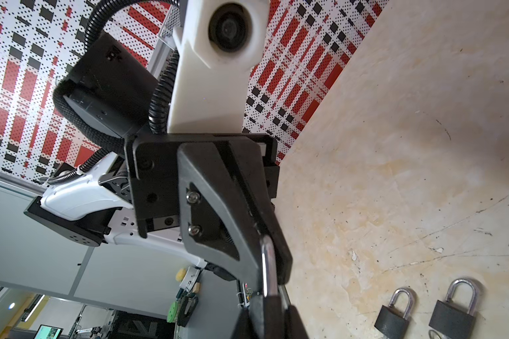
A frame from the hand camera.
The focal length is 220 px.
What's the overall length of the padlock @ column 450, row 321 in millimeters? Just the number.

59

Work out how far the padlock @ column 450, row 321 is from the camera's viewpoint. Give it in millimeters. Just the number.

227

